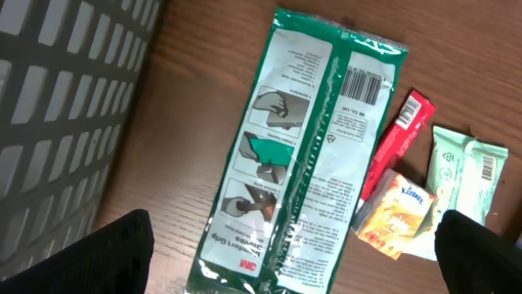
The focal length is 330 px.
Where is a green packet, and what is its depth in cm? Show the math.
Location: (325, 80)
Opposite edges: (232, 148), (360, 190)
Size in the image = √((360 - 232)² + (190 - 148)²) = 135 px
True size ≈ 13.1 cm
Depth = focal length × true size / size in the image = 330 × 13.1 / 135 = 32.0 cm
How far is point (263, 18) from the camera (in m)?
0.340
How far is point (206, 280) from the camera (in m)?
0.324
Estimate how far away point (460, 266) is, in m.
0.081
